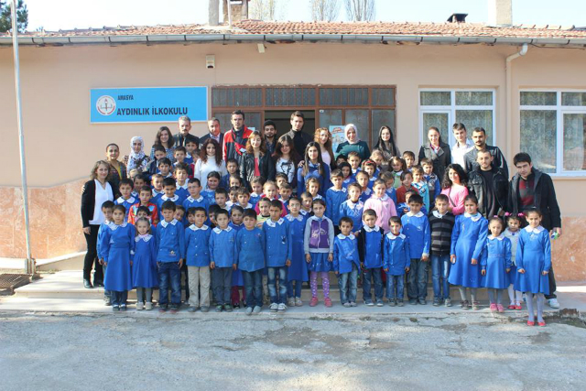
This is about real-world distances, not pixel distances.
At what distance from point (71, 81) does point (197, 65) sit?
197cm

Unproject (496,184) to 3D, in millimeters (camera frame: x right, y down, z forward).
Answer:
(2337, -126, 5902)

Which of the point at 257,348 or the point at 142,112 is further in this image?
the point at 142,112

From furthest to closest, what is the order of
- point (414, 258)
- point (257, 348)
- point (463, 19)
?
point (463, 19) > point (414, 258) > point (257, 348)

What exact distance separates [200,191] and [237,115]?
1.13 m

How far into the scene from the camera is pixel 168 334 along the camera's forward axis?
491 centimetres

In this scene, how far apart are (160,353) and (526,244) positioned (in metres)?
3.74

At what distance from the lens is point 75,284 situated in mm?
6629

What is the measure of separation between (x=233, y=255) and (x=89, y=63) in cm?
444

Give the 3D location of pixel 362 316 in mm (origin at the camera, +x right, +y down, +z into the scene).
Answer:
(739, 1293, 5504)

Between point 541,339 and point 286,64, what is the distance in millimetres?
5289

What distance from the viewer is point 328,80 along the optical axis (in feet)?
26.5

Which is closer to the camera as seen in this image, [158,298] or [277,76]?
[158,298]

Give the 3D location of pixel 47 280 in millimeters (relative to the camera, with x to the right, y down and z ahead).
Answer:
(-3284, 1138, 6875)

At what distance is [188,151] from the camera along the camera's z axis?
680 centimetres

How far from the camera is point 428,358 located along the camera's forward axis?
429 cm

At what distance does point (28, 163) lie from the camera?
26.5 feet

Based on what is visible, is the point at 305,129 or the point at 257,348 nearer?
the point at 257,348

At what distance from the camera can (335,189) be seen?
616 centimetres

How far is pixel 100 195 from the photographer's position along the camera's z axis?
638cm

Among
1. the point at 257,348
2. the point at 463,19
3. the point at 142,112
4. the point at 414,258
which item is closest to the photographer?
the point at 257,348

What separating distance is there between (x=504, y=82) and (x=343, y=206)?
3999mm

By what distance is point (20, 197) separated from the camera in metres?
8.03
